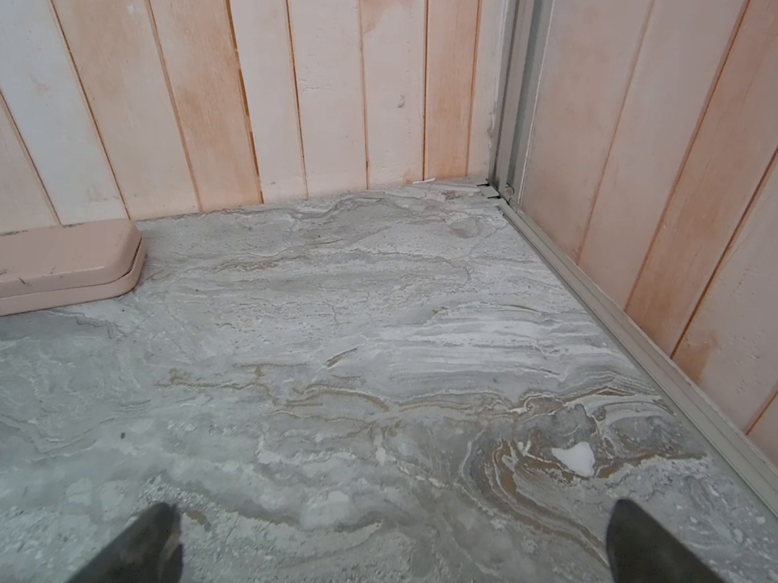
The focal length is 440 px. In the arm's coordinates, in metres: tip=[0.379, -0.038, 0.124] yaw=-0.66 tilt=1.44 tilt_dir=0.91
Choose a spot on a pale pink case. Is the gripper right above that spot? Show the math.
Pale pink case: at (8, 279)
Where the gripper would land: below the image
Gap right in the image: about -0.279 m
Gap up in the image: about 0.206 m
Image right, in the arm's axes = (cos(yaw), sin(yaw)) = (cos(-0.66), sin(-0.66)) = (0.790, -0.613)
Image up, in the arm's axes = (-sin(yaw), cos(yaw)) = (0.613, 0.790)
Move = gap right * image right + gap up * image up = -0.279 * (0.790, -0.613) + 0.206 * (0.613, 0.790) = (-0.094, 0.334) m
New position = tip + move = (0.379, -0.038) + (-0.094, 0.334) = (0.285, 0.296) m
Length of the move = sqrt((-0.094)^2 + 0.334^2) = 0.347 m
Lined up (within 0.02 m)? 0.347 >= 0.02, so no
